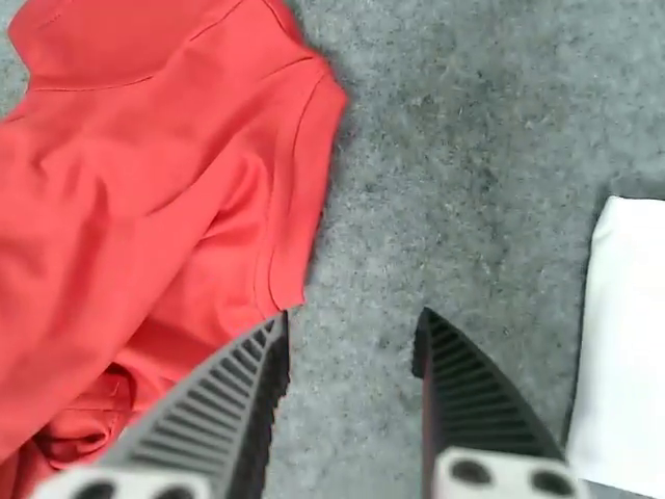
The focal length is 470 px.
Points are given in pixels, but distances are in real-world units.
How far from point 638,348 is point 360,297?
5.32 inches

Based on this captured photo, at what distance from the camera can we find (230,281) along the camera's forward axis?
0.197 meters

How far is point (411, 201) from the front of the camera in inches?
8.54

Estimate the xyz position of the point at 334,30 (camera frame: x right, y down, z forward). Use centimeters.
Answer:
(0.5, -9.0, 20.0)

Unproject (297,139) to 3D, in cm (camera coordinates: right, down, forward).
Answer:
(-1.0, -4.1, 18.5)

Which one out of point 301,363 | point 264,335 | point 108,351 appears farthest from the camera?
point 301,363

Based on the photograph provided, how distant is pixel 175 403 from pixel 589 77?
20.6 cm

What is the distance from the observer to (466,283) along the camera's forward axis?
0.229 metres

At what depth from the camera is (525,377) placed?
0.245 metres

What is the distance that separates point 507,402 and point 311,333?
0.151 metres

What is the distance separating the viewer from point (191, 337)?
0.206 meters

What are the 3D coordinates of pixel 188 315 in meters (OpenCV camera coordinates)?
(-0.058, 0.030, 0.204)

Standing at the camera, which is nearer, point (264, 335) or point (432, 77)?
point (264, 335)

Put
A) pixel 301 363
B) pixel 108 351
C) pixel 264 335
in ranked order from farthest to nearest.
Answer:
pixel 301 363 → pixel 108 351 → pixel 264 335

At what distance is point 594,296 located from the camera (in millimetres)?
224

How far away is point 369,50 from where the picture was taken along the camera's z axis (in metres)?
0.200

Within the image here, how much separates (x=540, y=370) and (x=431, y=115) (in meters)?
0.142

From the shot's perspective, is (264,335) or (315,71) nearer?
(264,335)

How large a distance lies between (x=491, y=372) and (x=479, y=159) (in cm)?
13.3

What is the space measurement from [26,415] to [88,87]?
0.125 m

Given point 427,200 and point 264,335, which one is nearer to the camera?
point 264,335

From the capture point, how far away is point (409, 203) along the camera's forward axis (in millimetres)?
217

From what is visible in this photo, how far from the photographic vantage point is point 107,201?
0.592 ft
